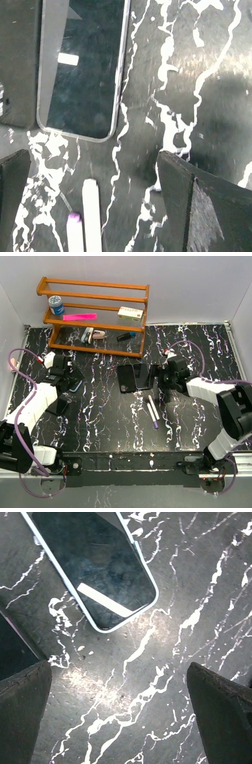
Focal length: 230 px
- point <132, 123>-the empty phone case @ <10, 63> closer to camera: Point <132, 123>.
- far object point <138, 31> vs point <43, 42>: Point <43, 42>.
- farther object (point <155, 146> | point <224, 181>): Point <155, 146>.
